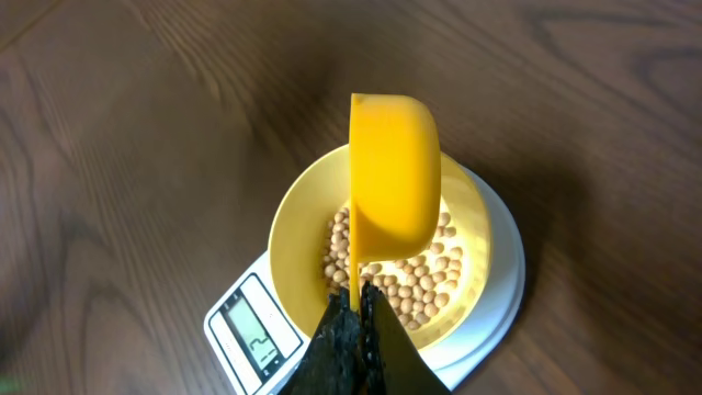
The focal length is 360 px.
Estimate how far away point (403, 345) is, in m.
0.067
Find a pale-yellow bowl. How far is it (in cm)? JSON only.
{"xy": [318, 193], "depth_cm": 22.5}
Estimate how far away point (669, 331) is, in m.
0.199
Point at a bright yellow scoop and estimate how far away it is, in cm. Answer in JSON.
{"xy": [393, 138], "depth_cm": 10.7}
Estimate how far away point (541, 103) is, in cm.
27.8
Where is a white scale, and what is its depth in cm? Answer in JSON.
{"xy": [259, 343], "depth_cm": 25.1}
